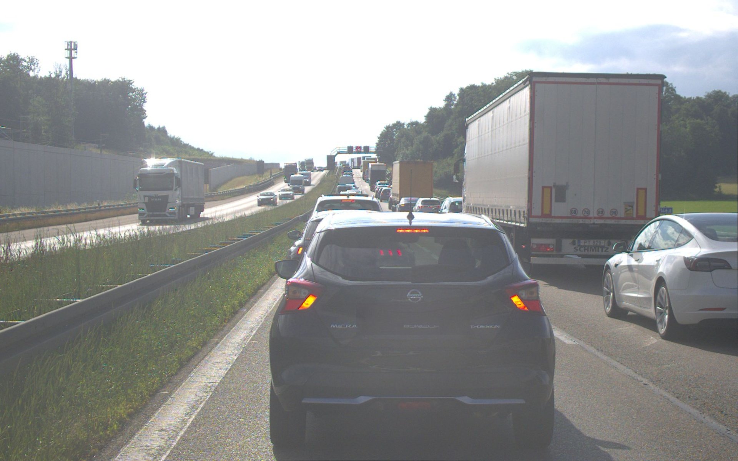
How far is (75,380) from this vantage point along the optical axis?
8.41 m

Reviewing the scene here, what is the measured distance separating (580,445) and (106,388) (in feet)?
10.8

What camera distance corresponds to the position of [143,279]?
1377cm

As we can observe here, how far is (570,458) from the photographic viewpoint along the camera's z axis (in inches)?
308

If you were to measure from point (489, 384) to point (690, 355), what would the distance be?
254 inches

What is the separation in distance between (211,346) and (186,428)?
5.09 metres

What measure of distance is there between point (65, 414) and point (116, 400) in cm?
173

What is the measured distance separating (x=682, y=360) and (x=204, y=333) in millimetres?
5034

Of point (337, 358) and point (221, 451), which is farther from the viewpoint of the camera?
point (221, 451)

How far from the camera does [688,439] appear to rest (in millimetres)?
8684

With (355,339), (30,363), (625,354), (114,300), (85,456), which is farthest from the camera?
(625,354)

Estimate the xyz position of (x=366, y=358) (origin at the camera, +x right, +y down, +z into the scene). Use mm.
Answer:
(1, 752, 7507)

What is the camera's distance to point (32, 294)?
33.6 ft

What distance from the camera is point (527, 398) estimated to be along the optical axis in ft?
24.1

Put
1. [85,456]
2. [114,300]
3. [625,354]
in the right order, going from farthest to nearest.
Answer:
[625,354], [114,300], [85,456]

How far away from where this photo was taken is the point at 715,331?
14.0 metres

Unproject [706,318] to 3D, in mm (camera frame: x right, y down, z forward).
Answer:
(3631, 980, 14066)

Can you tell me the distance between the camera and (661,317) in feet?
51.3

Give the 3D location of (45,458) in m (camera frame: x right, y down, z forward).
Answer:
(-1.79, 1.29, 7.35)

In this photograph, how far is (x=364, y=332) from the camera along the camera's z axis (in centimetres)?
742

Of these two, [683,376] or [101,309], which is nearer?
[101,309]

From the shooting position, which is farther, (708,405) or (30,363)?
(708,405)

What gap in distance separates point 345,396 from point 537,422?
1.09m
